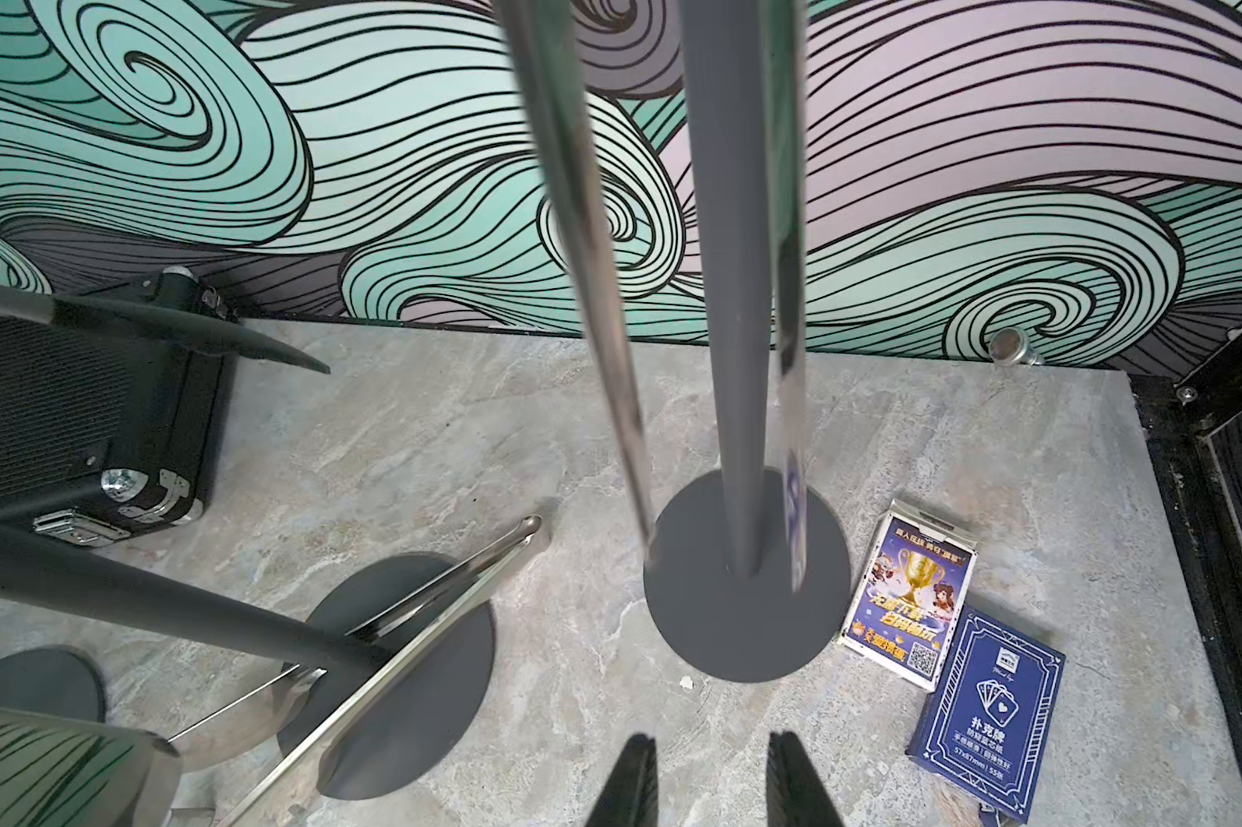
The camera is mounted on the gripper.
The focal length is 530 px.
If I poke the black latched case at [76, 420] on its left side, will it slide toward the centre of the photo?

yes

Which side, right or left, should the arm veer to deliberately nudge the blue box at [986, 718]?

right

